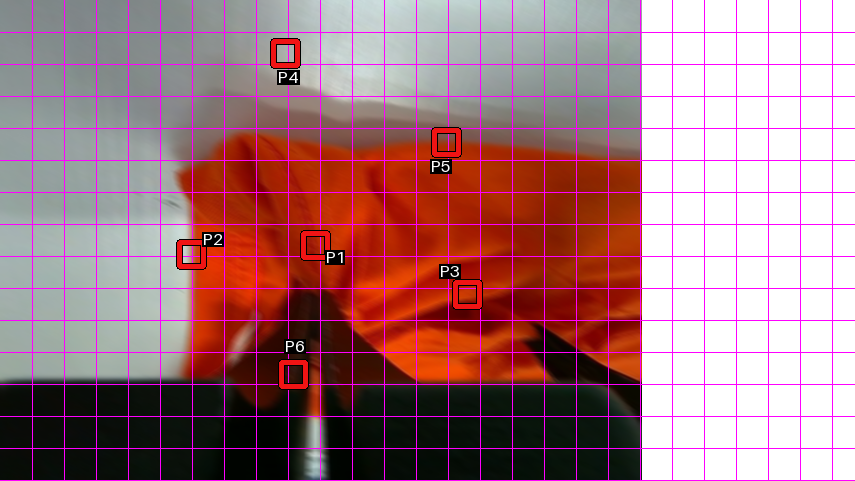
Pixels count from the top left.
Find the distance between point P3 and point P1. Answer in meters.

0.094

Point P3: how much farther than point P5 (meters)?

0.040

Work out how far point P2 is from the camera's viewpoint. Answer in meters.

0.183

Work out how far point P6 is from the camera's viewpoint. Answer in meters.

0.079

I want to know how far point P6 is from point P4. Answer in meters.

0.093

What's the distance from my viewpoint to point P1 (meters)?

0.142

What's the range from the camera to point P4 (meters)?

0.130

